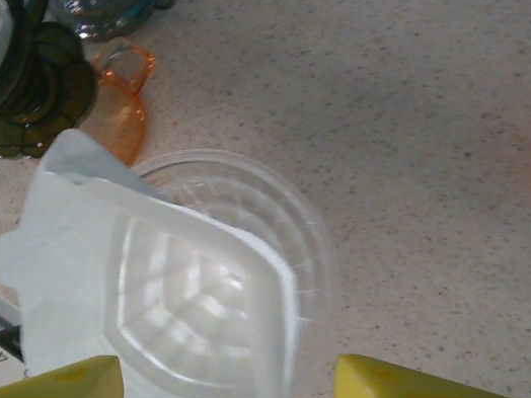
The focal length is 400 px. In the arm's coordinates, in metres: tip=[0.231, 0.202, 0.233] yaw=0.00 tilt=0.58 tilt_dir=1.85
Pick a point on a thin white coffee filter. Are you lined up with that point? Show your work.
Thin white coffee filter: at (124, 273)
Spot straight below the gripper: (254, 334)
Offset right in the picture ≈ -0.051 m
Offset up in the picture ≈ 0.023 m
Picture right, in the arm's axes = (cos(yaw), sin(yaw)) = (cos(0.00), sin(0.00)) = (1.000, 0.000)
Picture up, in the arm's axes = (-sin(yaw), cos(yaw)) = (0.000, 1.000)
Move = offset right × picture right + offset up × picture up = -0.051 × (1.000, 0.000) + 0.023 × (0.000, 1.000) = (-0.051, 0.023) m
Goal = tip + move = (0.231, 0.202) + (-0.051, 0.023) = (0.180, 0.225) m
Length of the move = √((-0.051)² + 0.023²) = 0.056 m
Lined up (within 0.02 m)? 0.056 ≥ 0.02, so no
